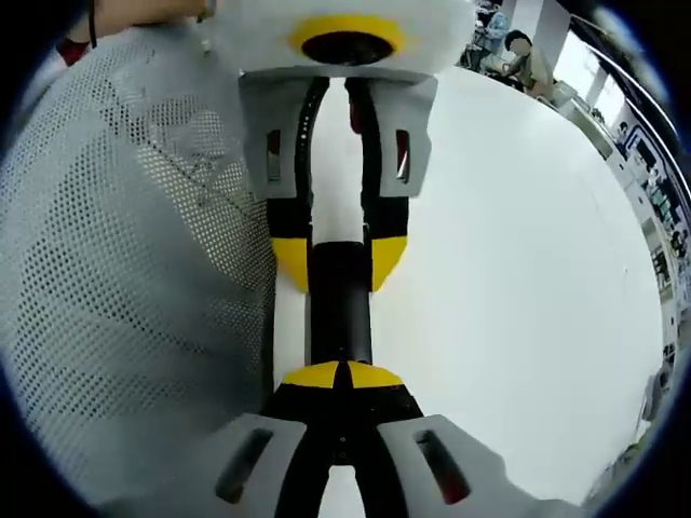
What distance separates the remote at (340, 313) from the camera?
(A) 24.1 cm
(B) 14.4 cm
(B)
Which is further off, the surface at (437, 267) or the surface at (336, 106)?
(A) the surface at (336, 106)
(B) the surface at (437, 267)
(A)
Report the depth value at the surface at (363, 359).
(A) 13.2 cm
(B) 23.1 cm
(A)
Which sits further from the lens, the surface at (270, 142) or the surface at (476, 386)?
(A) the surface at (270, 142)
(B) the surface at (476, 386)
(B)
